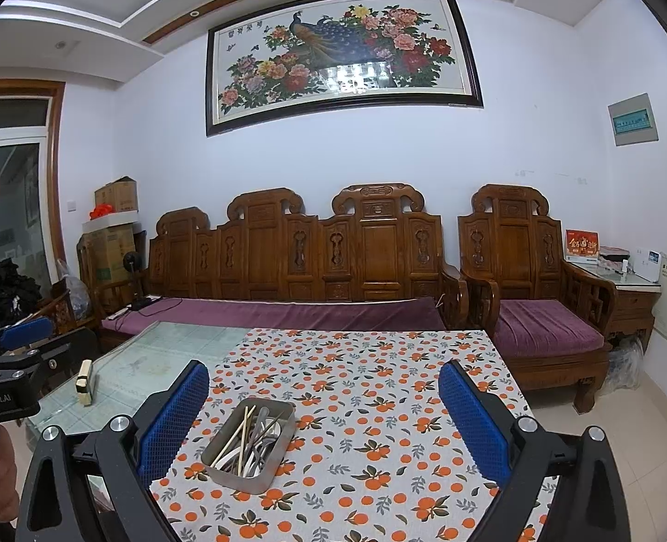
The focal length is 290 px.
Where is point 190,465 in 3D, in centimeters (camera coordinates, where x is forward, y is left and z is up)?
(40.2, 27.5, -37.3)

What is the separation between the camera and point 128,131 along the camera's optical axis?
1.854 meters

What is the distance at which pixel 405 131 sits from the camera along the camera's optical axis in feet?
4.862

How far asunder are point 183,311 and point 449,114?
2.007 meters

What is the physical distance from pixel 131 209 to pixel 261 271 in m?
1.369

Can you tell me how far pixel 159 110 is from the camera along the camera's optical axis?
1753 mm

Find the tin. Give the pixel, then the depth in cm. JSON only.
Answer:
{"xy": [251, 479], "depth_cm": 34.3}

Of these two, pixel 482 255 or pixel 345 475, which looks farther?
pixel 482 255

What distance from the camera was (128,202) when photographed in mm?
1879

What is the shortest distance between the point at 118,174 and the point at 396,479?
2.920 meters

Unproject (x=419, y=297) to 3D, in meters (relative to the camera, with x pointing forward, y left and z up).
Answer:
(1.518, -0.476, -0.142)

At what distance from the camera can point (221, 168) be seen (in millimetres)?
1762

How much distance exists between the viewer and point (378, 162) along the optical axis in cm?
155.4

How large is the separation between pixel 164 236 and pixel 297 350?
1.677 meters

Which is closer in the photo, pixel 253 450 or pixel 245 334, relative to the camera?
pixel 253 450

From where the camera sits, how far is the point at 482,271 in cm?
145.3

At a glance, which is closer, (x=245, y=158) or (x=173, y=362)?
(x=173, y=362)

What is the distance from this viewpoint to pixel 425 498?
12.92 inches
